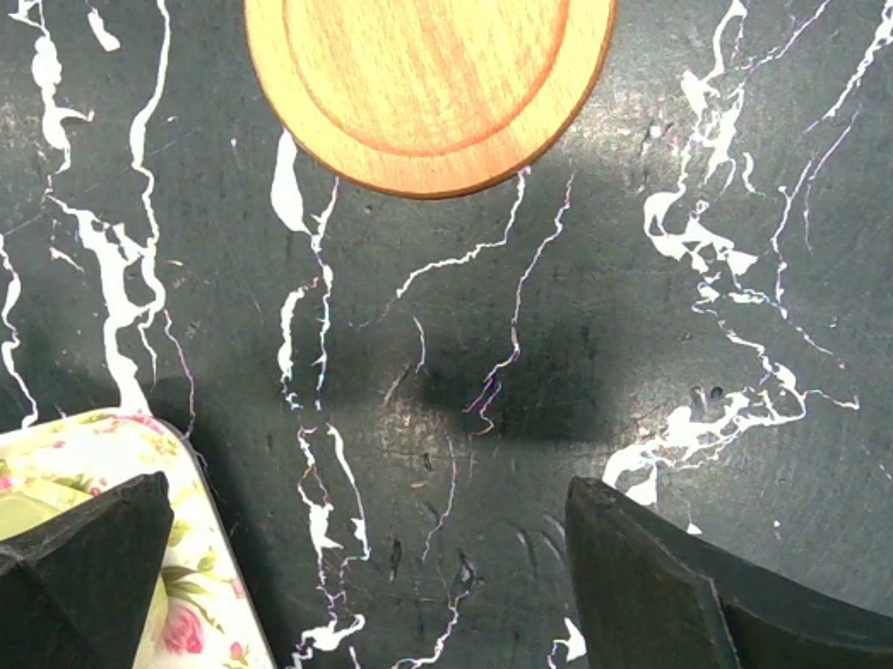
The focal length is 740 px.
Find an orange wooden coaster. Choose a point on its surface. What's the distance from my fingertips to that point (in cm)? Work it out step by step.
Where the fingertips would meet: pixel (360, 492), depth ~ 14.9 cm
Orange wooden coaster: pixel (426, 79), depth ~ 18.2 cm
Ahead = object depth - fingertip depth = 18.2 - 14.9 = 3.3 cm
Right of the fingertips ~ 1.4 cm
Down from the fingertips ~ -9.8 cm
Total distance = sqrt(ahead**2 + right**2 + down**2) = sqrt(3.3**2 + 1.4**2 + (-9.8)**2) = 10.4 cm
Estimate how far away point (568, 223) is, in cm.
19.2
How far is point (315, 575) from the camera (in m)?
0.235
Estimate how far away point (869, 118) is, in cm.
17.4
